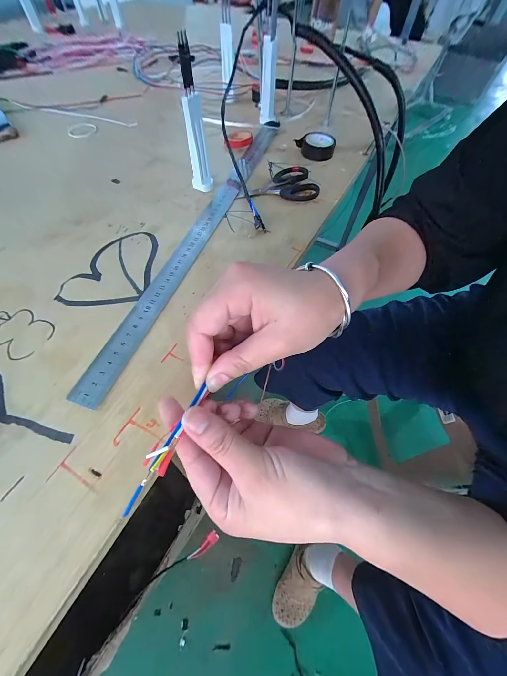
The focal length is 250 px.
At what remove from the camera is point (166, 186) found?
0.338 m

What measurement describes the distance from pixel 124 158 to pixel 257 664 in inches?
45.88

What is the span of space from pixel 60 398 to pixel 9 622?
0.418 ft

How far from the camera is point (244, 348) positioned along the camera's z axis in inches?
6.64

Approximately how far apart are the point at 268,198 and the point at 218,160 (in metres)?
0.134

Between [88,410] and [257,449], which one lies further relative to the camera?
[88,410]

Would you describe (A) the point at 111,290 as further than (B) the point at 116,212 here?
No

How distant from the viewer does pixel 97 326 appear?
0.233 meters

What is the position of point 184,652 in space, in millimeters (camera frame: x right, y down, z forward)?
(-176, 807, 636)

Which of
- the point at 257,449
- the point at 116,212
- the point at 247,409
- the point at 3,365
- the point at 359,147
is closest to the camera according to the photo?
the point at 257,449

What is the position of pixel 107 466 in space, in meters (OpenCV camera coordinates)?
(-0.106, 0.093, 0.179)

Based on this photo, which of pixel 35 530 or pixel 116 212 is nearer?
pixel 35 530

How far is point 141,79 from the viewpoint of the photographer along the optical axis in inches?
20.57

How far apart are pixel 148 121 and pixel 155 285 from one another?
0.414m

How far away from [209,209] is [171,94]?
376 mm

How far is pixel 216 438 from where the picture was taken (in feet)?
0.505

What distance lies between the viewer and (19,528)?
0.160m

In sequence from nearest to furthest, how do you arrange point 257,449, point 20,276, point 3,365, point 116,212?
point 257,449, point 3,365, point 20,276, point 116,212

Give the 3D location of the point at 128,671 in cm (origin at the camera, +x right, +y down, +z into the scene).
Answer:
(-30.4, 81.1, 60.3)

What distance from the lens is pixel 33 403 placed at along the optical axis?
198 mm

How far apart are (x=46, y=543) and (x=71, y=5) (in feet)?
4.308

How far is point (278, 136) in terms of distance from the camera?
432 millimetres

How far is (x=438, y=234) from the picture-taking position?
260 millimetres
